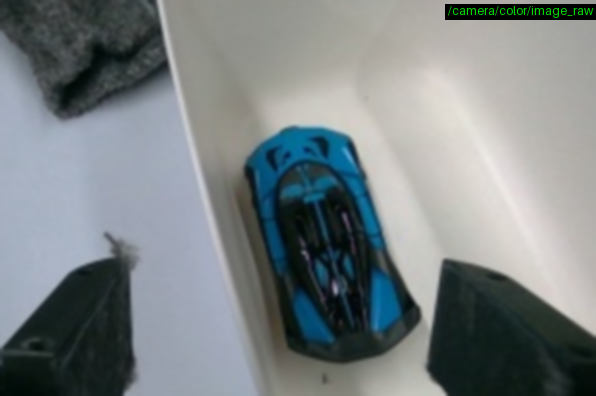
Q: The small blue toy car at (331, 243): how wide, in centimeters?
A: The true width of the small blue toy car at (331, 243) is 6 cm.
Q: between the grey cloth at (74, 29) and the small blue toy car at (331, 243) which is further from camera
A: Between the grey cloth at (74, 29) and the small blue toy car at (331, 243), the object deeper in the scene is the grey cloth.
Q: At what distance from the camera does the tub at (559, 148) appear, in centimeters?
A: Relative to the camera, the tub at (559, 148) sits at a depth of 29 cm.
